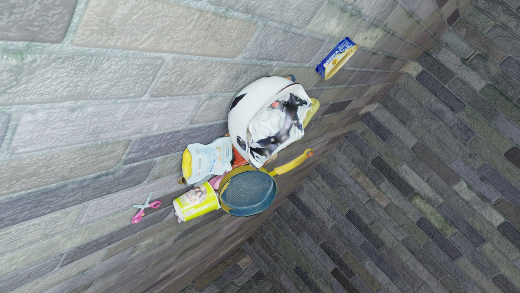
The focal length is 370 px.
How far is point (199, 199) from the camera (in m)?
1.175
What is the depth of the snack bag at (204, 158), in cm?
103.7
